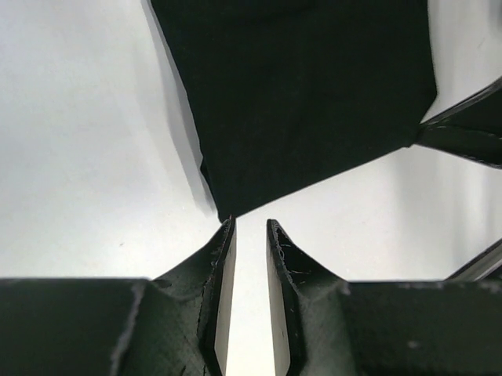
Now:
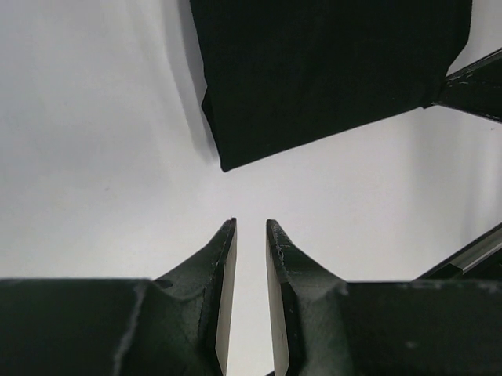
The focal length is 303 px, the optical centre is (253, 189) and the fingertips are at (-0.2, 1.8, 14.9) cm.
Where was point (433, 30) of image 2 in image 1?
[399, 92]
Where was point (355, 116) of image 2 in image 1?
[336, 165]
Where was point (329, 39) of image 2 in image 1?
[306, 107]
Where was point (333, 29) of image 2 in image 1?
[309, 98]
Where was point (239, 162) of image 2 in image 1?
[234, 212]
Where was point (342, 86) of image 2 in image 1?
[322, 142]
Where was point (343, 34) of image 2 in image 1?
[318, 102]
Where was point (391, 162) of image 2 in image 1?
[375, 200]
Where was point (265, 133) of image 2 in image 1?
[256, 188]
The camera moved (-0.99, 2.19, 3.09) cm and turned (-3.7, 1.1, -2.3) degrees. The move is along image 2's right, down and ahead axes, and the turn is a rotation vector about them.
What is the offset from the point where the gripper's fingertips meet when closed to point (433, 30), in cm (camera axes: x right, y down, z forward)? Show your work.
In image 1: (399, 92)
Lens distortion: small
With the camera's turn undone = (399, 92) rotated by (3.7, -1.1, 2.3) degrees = (399, 77)
Shift in y = 77 - 30 = 47 px
Pixels from centre = 77 - 189 = -112 px
Depth = (focal length · move down - pixels from centre · move ahead) / shift = (303 · 2.19 - (-112) · 3.09) / 47 = (663.57 - (-346.08)) / 47 = 1009.65 / 47 = 21.5 cm
Right of the camera ≈ 13.0 cm
Down from the camera ≈ -11.5 cm
Offset = (right, down, depth) - fingertips = (13.0, -11.5, 21.5) - (-0.2, 1.8, 14.9) = (13.2, -13.3, 6.6) cm
Is that point where the fingertips would close? no
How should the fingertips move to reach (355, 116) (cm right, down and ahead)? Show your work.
In image 1: (336, 165)
Lens distortion: small
With the camera's turn undone = (336, 165) rotated by (3.7, -1.1, 2.3) degrees = (332, 149)
Shift in y = 149 - 116 = 33 px
Pixels from centre = 149 - 189 = -40 px
Depth = (focal length · move down - pixels from centre · move ahead) / shift = (303 · 2.19 - (-40) · 3.09) / 33 = (663.57 - (-123.6)) / 33 = 787.17 / 33 = 23.9 cm
Right of the camera = (x - centre x) · depth / focal length = (355 - 253) · 23.9 / 303 = 8.0 cm
Down from the camera = (y - centre y) · depth / focal length = (116 - 189) · 23.9 / 303 = -5.8 cm
Offset = (right, down, depth) - fingertips = (8.0, -5.8, 23.9) - (-0.2, 1.8, 14.9) = (8.2, -7.6, 9.0) cm
Is that point where the fingertips would close? no
